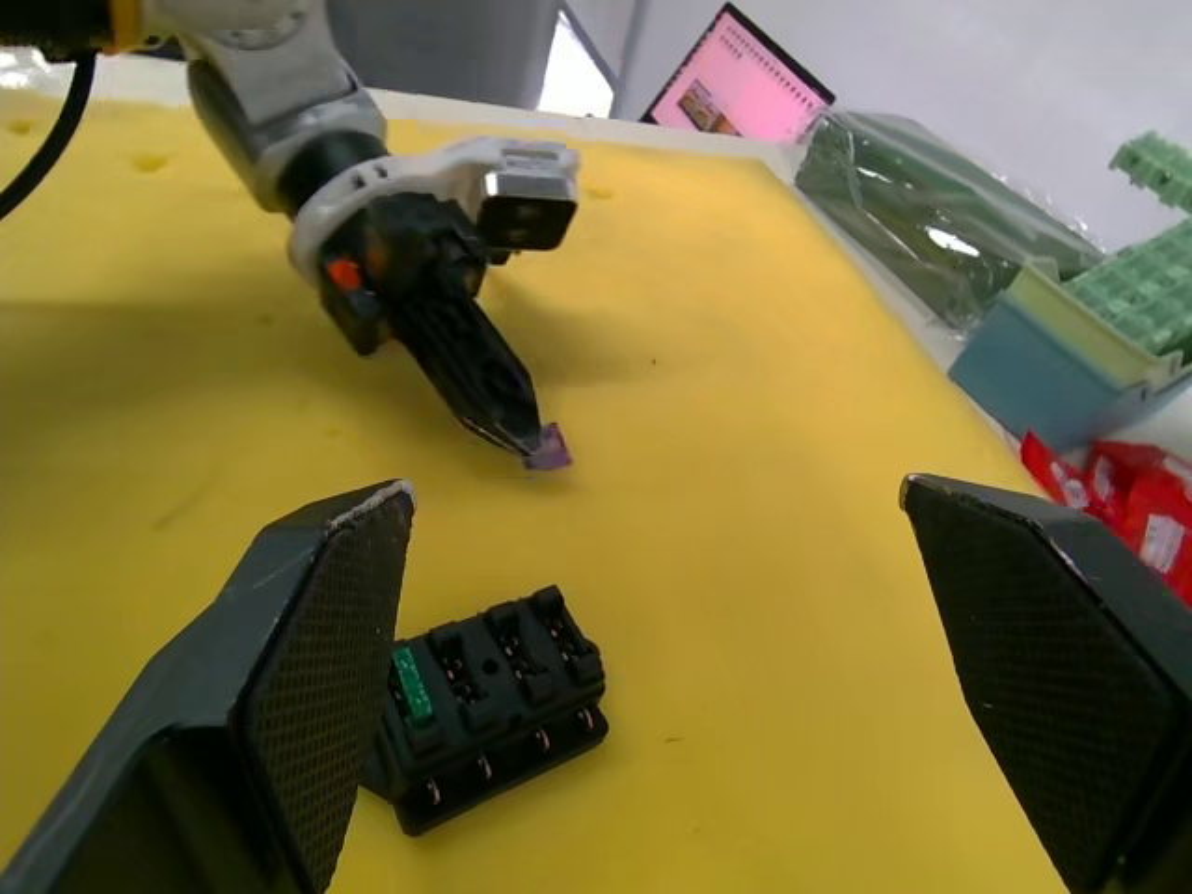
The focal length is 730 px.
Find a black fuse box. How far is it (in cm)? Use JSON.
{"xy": [494, 693], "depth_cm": 19.2}
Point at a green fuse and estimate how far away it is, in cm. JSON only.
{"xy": [419, 712], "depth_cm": 18.0}
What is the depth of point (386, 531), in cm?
9.2
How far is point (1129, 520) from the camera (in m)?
0.375
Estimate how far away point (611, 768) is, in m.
0.210
